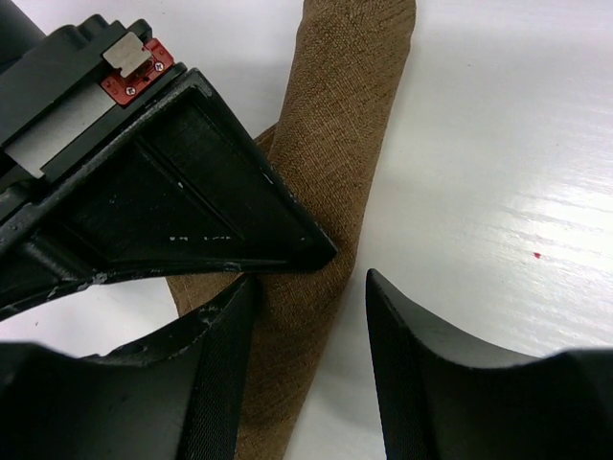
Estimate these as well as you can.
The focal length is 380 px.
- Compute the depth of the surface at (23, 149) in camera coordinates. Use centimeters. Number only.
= 9.2
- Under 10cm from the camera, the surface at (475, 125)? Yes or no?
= No.
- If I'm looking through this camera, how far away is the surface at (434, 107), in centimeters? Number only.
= 15.5
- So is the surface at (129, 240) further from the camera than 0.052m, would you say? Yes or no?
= Yes.
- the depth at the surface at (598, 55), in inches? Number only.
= 5.3
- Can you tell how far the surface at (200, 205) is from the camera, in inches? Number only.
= 4.5
